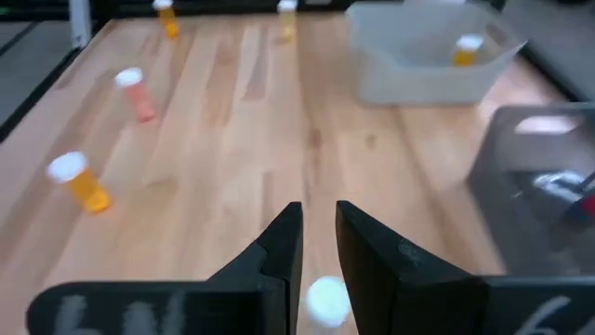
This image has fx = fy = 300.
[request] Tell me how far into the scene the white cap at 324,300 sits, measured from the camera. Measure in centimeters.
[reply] 17.6cm.
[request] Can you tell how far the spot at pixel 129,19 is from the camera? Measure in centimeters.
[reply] 59.2cm.
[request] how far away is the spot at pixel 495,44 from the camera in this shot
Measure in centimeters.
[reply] 39.0cm.
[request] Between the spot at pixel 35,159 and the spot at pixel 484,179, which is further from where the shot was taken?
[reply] The spot at pixel 35,159.
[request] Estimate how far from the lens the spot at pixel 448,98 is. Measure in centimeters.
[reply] 38.7cm.
